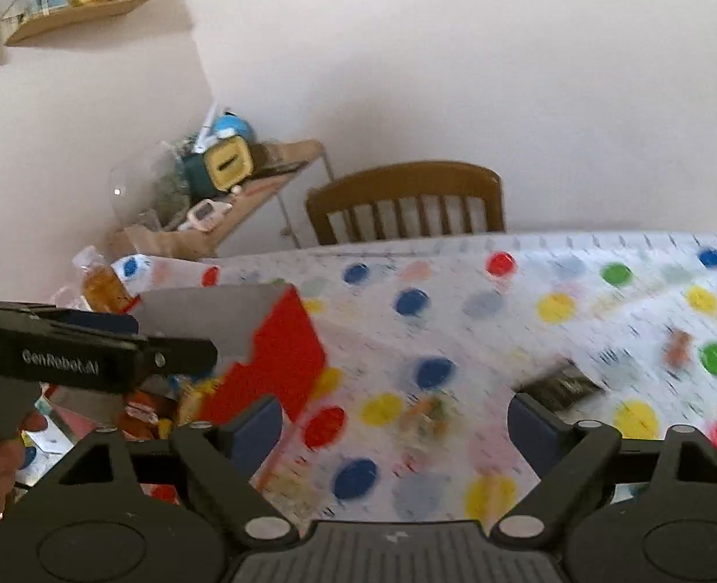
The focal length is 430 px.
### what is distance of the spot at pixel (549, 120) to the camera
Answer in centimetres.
Depth: 101.8 centimetres.

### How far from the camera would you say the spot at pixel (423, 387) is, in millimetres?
Around 408 millimetres.

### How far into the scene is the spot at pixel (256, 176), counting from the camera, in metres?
1.222 metres from the camera.

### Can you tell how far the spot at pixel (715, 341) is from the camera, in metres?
Approximately 0.319 metres.

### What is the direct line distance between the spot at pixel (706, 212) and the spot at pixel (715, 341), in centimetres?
They're about 97.5 centimetres apart.

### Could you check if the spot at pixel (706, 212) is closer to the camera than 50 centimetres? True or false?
False

